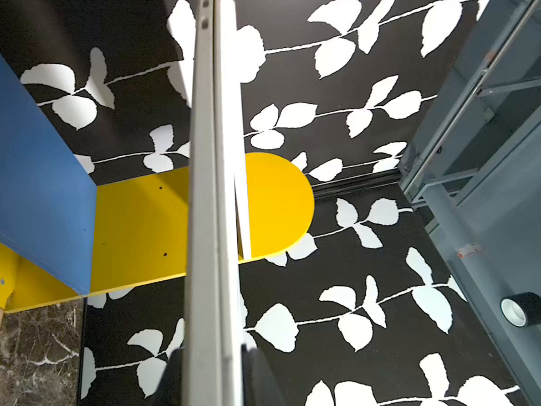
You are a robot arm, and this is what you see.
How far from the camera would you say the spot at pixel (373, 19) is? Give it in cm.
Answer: Roughly 57.4 cm.
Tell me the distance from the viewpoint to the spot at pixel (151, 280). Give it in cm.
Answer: Looks like 47.0 cm.
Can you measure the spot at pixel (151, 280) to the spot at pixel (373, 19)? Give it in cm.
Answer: Estimated: 57.1 cm.
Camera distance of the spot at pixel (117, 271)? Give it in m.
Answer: The depth is 0.471 m.
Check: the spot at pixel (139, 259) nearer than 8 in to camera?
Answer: Nope
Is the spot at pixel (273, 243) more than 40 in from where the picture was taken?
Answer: Nope
